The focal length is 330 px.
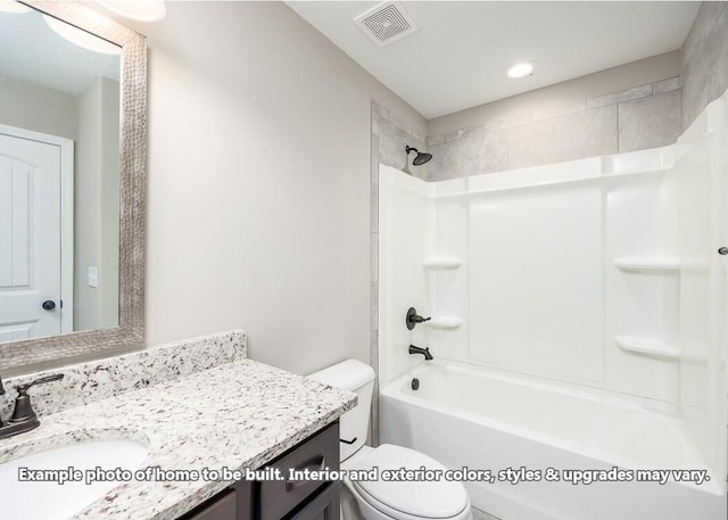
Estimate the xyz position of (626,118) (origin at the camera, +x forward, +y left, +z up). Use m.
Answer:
(1.95, -1.57, 0.84)

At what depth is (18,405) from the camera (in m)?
0.74

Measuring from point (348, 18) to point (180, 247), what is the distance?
1314 mm

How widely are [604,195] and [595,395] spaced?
3.93 feet

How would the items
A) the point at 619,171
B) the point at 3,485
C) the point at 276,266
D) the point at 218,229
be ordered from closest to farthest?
the point at 3,485, the point at 218,229, the point at 276,266, the point at 619,171

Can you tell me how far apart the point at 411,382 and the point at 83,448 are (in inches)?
71.2

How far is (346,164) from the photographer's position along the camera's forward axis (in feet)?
6.03

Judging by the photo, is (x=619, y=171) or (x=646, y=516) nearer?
(x=646, y=516)

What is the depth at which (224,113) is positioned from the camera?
1.24m

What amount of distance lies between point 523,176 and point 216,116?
1.90 m

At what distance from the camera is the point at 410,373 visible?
7.55ft

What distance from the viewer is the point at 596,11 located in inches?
59.9

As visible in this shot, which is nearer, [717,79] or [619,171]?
[717,79]

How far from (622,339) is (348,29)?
226cm

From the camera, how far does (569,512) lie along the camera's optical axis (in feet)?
4.77

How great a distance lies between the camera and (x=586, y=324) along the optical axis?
2.01m

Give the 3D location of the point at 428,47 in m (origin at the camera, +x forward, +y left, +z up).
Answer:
(1.77, -0.35, 1.15)

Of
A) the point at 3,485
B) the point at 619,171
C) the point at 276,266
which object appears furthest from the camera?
the point at 619,171

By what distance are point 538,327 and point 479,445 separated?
91 cm

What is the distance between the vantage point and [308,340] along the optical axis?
1.59 metres

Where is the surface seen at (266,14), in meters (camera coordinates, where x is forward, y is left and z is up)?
(1.40, 0.42, 1.06)

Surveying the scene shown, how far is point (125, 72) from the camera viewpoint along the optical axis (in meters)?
0.97
